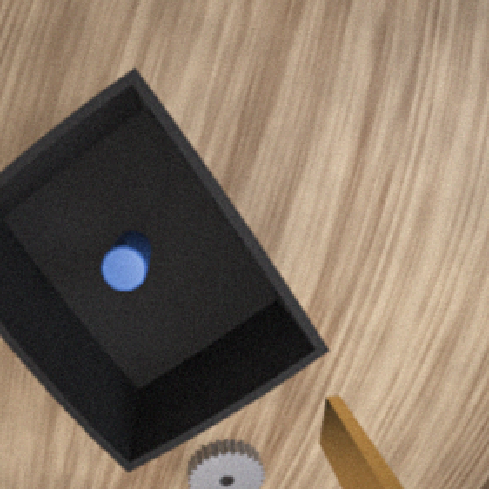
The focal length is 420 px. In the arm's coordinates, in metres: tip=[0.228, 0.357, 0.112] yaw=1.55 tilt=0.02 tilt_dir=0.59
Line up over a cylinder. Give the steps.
Cylinder: at (127, 261)
Spot straight below the gripper: (158, 277)
Gap right in the picture ≈ -0.013 m
Gap up in the picture ≈ 0.022 m
Picture right, in the arm's axes = (cos(yaw), sin(yaw)) = (cos(1.55), sin(1.55)) = (0.021, 1.000)
Picture up, in the arm's axes = (-sin(yaw), cos(yaw)) = (-1.000, 0.021)
Move = gap right * picture right + gap up * picture up = -0.013 * (0.021, 1.000) + 0.022 * (-1.000, 0.021) = (-0.022, -0.013) m
Goal = tip + move = (0.228, 0.357) + (-0.022, -0.013) = (0.206, 0.344) m
Distance to move = sqrt((-0.022)^2 + (-0.013)^2) = 0.026 m
Lined up to begin with (within 0.02 m)? 0.026 >= 0.02, so no
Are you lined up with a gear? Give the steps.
Gear: at (220, 463)
Spot straight below the gripper: (158, 277)
Gap right in the picture ≈ 0.040 m
Gap up in the picture ≈ -0.134 m
Picture right, in the arm's axes = (cos(yaw), sin(yaw)) = (cos(1.55), sin(1.55)) = (0.021, 1.000)
Picture up, in the arm's axes = (-sin(yaw), cos(yaw)) = (-1.000, 0.021)
Move = gap right * picture right + gap up * picture up = 0.040 * (0.021, 1.000) + (-0.134) * (-1.000, 0.021) = (0.135, 0.037) m
Goal = tip + move = (0.228, 0.357) + (0.135, 0.037) = (0.363, 0.394) m
Distance to move = sqrt(0.135^2 + 0.037^2) = 0.140 m
Lined up (within 0.02 m)? 0.140 >= 0.02, so no
